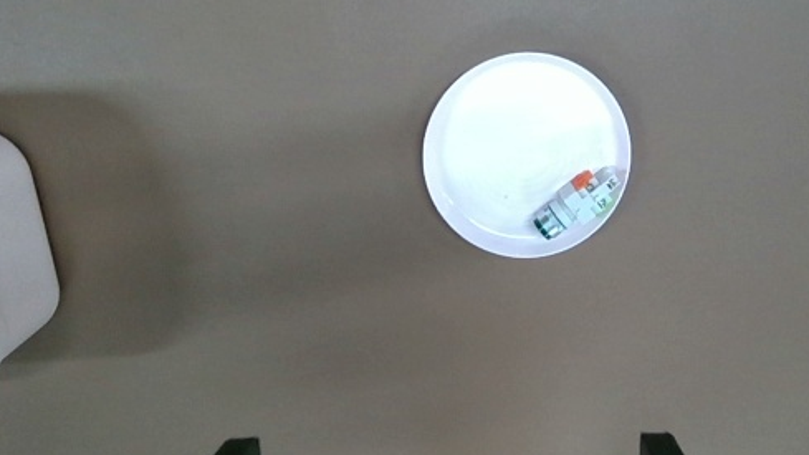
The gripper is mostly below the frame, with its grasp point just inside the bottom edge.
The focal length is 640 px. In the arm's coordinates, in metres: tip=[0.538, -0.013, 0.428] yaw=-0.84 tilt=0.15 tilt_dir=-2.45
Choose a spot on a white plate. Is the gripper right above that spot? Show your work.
White plate: at (528, 121)
Spot straight below the gripper: (479, 155)
Gap right in the picture ≈ 0.044 m
Gap up in the picture ≈ 0.031 m
Picture right, in the arm's axes = (cos(yaw), sin(yaw)) = (cos(-0.84), sin(-0.84)) = (0.667, -0.745)
Picture up, in the arm's axes = (-sin(yaw), cos(yaw)) = (0.745, 0.667)
Move = gap right · picture right + gap up · picture up = 0.044 · (0.667, -0.745) + 0.031 · (0.745, 0.667) = (0.052, -0.012) m
New position = tip + move = (0.538, -0.013) + (0.052, -0.012) = (0.590, -0.025) m
Length of the move = √(0.052² + (-0.012)²) = 0.053 m
Lined up (within 0.02 m)? 0.053 ≥ 0.02, so no
